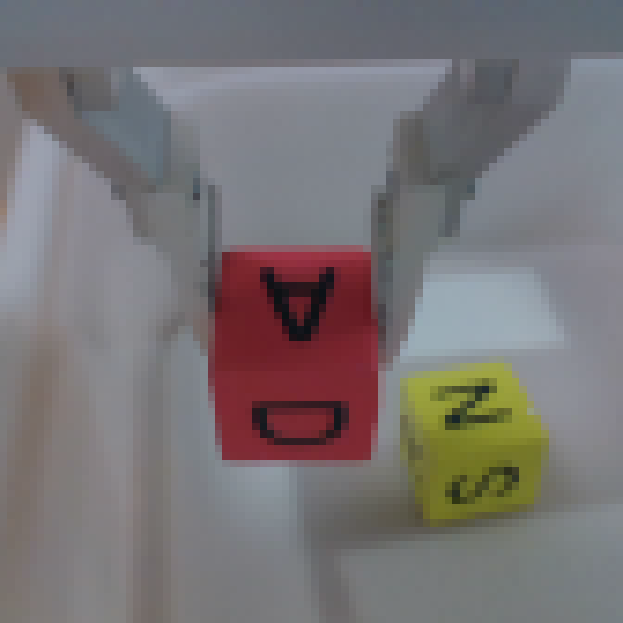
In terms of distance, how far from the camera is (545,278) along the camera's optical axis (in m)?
0.344

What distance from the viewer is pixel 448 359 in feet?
0.996

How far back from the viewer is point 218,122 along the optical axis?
0.301 m

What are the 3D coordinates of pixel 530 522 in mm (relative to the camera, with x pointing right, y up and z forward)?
(67, -66, 248)

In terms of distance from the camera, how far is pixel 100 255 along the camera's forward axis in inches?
10.01

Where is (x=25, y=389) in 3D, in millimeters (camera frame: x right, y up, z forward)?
(-61, -16, 164)

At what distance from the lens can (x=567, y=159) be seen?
340 millimetres

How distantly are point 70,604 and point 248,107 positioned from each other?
196 millimetres

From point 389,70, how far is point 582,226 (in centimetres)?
11.8

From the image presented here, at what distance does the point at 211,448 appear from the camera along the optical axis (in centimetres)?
26.8

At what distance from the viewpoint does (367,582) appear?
0.232 metres

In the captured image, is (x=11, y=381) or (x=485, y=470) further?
(x=485, y=470)

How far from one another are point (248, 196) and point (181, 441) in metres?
0.108

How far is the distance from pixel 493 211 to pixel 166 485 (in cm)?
18.8

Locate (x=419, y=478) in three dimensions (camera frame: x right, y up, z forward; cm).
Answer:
(3.1, -5.2, 24.3)

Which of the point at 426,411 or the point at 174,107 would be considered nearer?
the point at 426,411

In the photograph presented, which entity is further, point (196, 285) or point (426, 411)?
point (426, 411)

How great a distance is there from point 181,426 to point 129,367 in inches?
1.29

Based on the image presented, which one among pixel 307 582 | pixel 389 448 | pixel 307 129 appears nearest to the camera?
pixel 307 582

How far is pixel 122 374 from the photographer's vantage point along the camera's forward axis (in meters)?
0.279

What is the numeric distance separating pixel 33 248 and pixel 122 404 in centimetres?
8.8

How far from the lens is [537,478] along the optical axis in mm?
243

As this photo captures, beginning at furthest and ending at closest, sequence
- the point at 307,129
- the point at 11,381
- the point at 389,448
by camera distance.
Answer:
the point at 307,129 → the point at 389,448 → the point at 11,381
